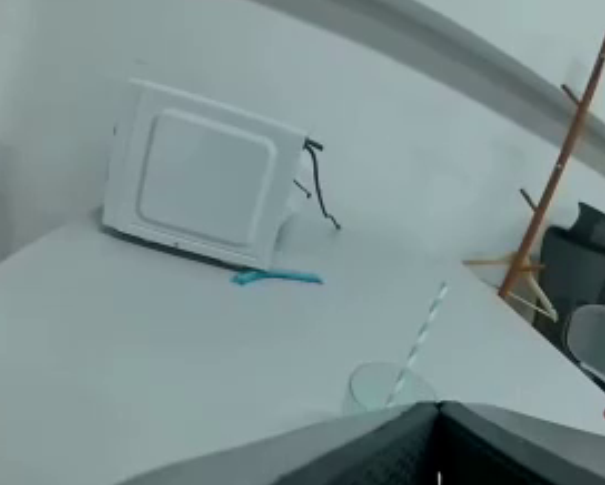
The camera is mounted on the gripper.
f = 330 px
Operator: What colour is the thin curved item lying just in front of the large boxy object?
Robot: Teal blue
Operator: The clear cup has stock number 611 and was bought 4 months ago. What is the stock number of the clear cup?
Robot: 611
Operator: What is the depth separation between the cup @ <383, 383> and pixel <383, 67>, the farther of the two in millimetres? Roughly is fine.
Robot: Depth difference is 722 mm.
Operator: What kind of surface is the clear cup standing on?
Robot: A plain white tabletop
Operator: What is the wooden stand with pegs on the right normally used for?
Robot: It is normally used for hanging coats, hats or bags.
